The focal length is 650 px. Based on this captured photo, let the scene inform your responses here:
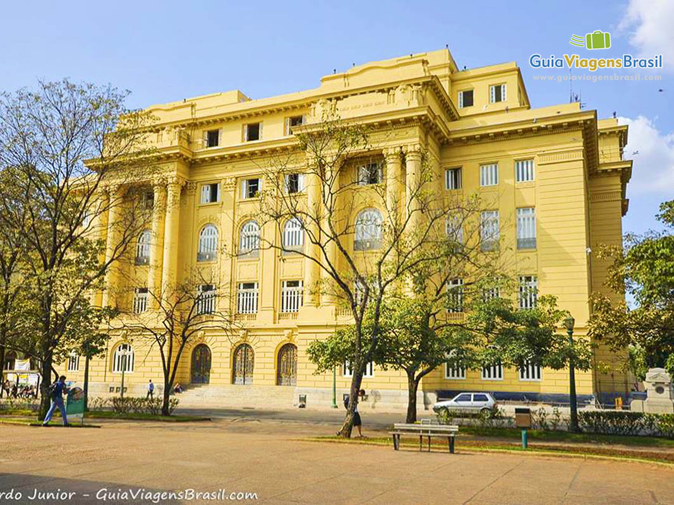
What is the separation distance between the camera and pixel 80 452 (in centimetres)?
1256

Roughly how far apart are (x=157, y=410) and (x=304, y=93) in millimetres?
24446

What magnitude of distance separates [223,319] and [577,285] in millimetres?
21025

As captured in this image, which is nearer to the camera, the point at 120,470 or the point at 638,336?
the point at 120,470

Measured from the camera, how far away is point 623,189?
45.6m

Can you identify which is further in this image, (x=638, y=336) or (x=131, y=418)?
(x=131, y=418)

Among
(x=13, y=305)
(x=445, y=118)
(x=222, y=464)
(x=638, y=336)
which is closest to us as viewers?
(x=222, y=464)

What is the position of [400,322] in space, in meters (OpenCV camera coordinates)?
(2.14, 2.34, 21.80)

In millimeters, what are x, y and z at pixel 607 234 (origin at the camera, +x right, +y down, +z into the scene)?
(17551, -1167, 42361)

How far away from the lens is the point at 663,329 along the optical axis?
65.7 ft

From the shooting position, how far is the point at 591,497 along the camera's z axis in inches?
390

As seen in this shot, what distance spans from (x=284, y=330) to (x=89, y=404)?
1247cm

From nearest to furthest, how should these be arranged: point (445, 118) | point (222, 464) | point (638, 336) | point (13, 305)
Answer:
point (222, 464)
point (638, 336)
point (13, 305)
point (445, 118)

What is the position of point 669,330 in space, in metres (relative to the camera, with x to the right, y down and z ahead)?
(10.10, 2.37, 19.93)

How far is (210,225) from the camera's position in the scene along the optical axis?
148 feet

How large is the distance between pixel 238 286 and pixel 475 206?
2414 centimetres

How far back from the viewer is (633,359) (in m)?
22.9

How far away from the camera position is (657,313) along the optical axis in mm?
19619

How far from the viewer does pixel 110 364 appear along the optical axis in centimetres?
4510

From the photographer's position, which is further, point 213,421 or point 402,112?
point 402,112

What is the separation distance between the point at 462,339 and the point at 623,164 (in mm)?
26115

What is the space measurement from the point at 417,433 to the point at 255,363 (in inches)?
1048

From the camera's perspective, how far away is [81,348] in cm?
2687
